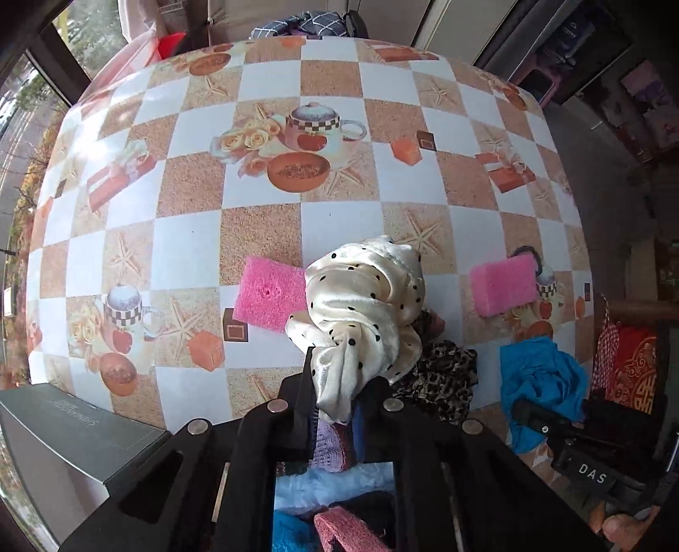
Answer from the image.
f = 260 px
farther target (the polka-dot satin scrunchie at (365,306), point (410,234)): point (410,234)
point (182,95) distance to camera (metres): 0.191
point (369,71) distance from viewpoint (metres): 0.214
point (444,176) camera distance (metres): 0.214
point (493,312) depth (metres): 0.189
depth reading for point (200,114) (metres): 0.194
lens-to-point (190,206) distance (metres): 0.187
